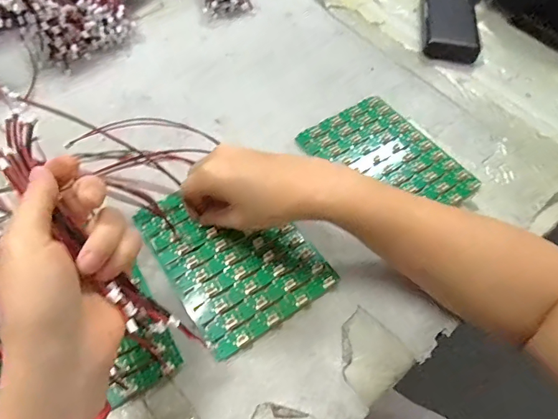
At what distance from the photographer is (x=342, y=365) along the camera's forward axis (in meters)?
0.340

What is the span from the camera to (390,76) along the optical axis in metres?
0.543

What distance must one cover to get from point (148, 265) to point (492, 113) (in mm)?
428

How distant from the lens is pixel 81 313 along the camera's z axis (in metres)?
0.237

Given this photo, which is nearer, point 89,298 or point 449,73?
point 89,298

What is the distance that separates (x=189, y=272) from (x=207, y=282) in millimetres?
19

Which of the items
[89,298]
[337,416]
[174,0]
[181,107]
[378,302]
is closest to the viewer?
[89,298]

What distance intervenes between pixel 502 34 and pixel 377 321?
18.77 inches

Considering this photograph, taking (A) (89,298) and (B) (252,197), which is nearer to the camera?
(A) (89,298)

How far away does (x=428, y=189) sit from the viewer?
0.434m

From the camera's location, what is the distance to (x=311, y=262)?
1.257ft

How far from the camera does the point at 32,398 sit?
210 mm

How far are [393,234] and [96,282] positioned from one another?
215 mm

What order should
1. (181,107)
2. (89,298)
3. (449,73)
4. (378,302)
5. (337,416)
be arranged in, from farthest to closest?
(449,73)
(181,107)
(378,302)
(337,416)
(89,298)

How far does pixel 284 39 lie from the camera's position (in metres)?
0.573

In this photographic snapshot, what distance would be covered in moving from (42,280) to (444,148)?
409 millimetres

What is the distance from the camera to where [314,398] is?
328 millimetres

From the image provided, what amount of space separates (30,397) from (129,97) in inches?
14.38

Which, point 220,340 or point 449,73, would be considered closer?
point 220,340

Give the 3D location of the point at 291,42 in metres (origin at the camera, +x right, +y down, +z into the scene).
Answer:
(0.016, -0.227, 0.571)

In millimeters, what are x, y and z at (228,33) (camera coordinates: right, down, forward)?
(-70, -241, 579)

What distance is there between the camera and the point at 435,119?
503mm

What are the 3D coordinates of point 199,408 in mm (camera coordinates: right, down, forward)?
(-60, 150, 319)
